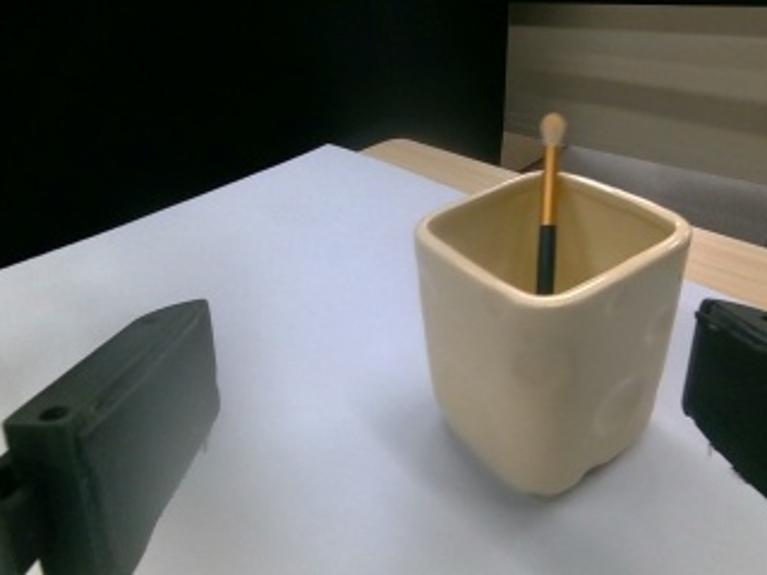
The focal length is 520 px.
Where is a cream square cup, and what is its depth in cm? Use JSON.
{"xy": [547, 362], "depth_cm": 17.1}
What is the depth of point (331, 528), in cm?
22.5
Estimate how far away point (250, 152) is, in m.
0.873
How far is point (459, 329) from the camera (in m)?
0.201
